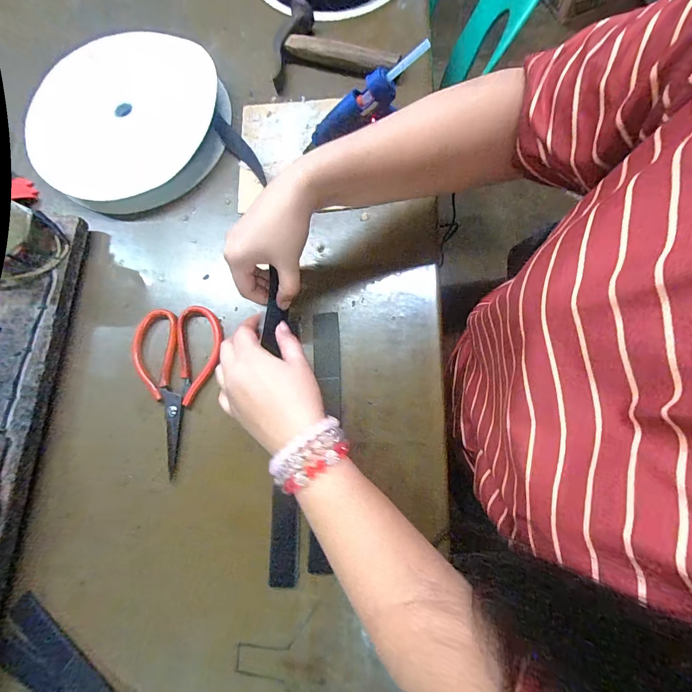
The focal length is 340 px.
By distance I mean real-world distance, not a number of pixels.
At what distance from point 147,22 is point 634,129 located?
1.078 m

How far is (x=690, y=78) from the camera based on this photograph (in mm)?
166

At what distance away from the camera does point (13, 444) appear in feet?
1.100

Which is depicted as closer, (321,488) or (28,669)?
(321,488)

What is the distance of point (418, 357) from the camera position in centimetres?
36.0

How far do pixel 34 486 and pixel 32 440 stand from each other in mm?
45

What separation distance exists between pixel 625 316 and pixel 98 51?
62.9cm

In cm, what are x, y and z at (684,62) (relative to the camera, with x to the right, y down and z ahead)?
(17.0, -14.2, 17.0)

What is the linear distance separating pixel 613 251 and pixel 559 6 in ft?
5.614

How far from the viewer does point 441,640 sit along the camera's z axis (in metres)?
0.200

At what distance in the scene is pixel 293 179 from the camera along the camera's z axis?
27.7cm

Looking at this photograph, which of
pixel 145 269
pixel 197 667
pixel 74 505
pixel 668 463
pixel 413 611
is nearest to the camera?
pixel 668 463

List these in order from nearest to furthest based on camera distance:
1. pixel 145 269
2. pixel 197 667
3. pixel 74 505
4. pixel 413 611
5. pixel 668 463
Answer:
pixel 668 463 → pixel 413 611 → pixel 197 667 → pixel 74 505 → pixel 145 269

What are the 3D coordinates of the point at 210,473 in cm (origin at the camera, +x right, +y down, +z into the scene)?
(-13.8, 13.0, 34.5)

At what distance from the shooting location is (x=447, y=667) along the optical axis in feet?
0.640

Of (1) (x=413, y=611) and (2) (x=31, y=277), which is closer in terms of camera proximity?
(1) (x=413, y=611)

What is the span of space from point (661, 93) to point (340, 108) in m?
0.267

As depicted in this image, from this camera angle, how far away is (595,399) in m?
0.182

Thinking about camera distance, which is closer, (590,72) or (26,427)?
(590,72)

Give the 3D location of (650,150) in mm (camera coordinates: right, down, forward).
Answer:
(163, -105, 181)

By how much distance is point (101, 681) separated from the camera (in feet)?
0.993

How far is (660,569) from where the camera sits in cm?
13.8
